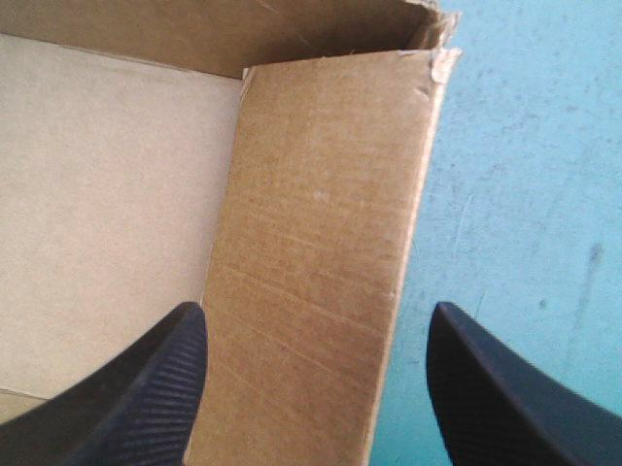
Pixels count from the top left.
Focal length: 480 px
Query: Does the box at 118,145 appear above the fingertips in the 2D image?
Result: Yep
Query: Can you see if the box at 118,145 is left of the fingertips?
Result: Yep
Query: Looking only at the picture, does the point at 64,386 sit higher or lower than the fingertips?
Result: Lower
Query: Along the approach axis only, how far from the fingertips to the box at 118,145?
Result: 5.4 in
